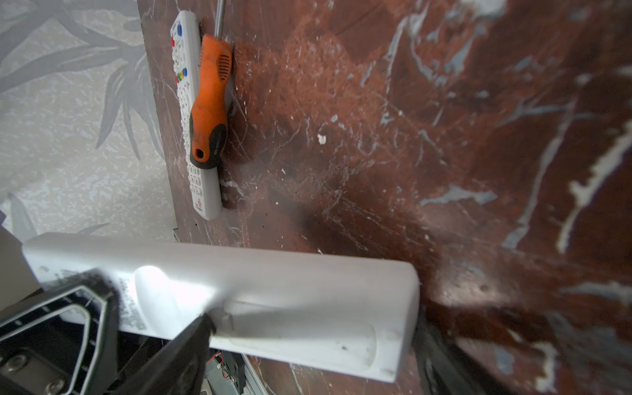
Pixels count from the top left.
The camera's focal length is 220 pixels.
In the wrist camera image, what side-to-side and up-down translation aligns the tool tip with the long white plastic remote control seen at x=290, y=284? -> left by 5 millimeters / up by 23 millimeters
